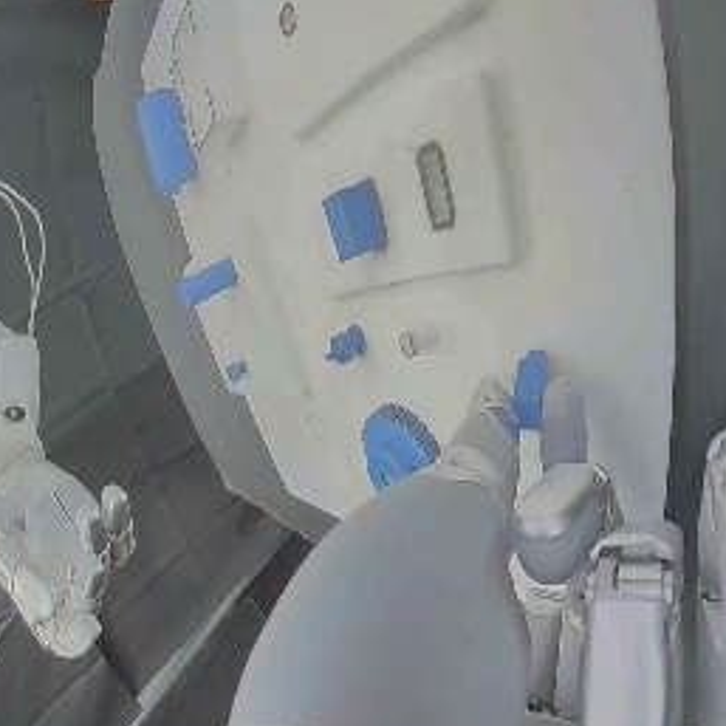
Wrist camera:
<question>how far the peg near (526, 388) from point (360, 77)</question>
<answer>Straight line: 4.6 inches.</answer>
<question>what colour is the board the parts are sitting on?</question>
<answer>the board is an off-white colour.</answer>
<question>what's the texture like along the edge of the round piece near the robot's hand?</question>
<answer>its edge is ridged with lots of small teeth, like a gear.</answer>
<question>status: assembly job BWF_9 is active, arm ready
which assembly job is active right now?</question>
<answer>job BWF_9</answer>
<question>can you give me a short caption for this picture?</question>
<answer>a robot hand gripping a small part above a pale board scattered with loose pieces.</answer>
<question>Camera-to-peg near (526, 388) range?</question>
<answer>Depth: 4.6 inches.</answer>
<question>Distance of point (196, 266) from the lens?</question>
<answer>Roughly 13.1 inches from the viewpoint.</answer>
